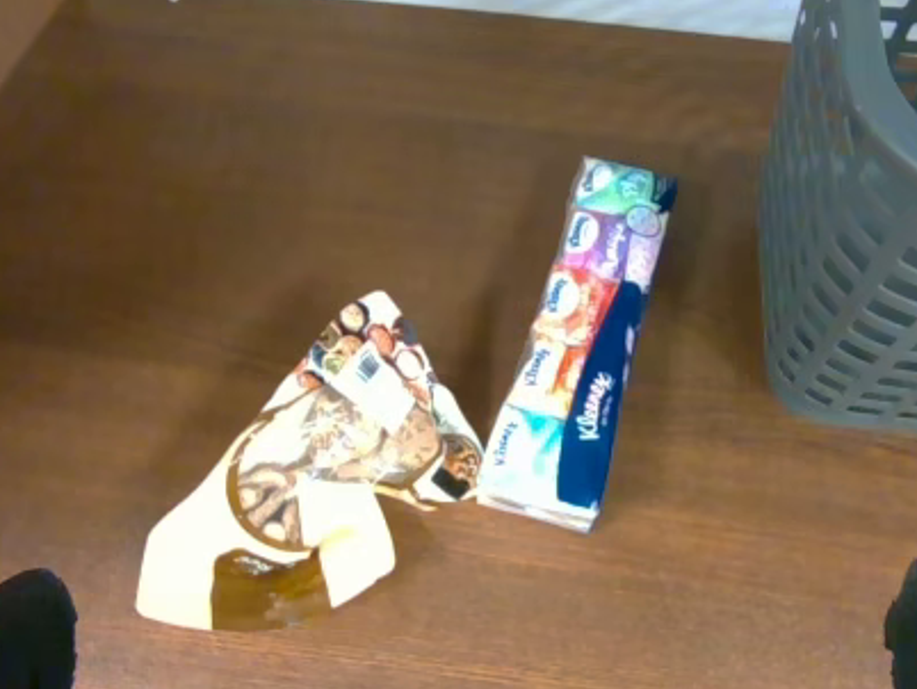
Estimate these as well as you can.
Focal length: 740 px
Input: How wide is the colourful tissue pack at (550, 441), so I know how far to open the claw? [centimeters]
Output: 6.4
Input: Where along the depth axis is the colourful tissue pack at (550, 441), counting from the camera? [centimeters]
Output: 44.0
